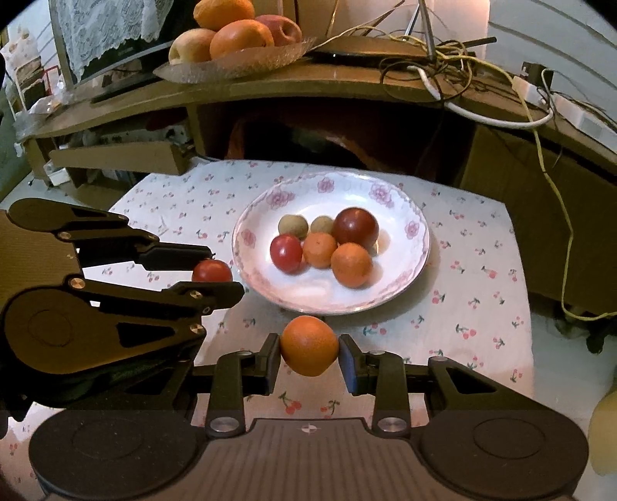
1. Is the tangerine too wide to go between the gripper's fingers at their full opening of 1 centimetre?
yes
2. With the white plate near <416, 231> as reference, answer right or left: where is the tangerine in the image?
left
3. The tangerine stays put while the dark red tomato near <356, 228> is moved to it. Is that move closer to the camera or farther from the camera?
closer
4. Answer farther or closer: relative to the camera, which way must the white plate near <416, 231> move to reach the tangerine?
closer
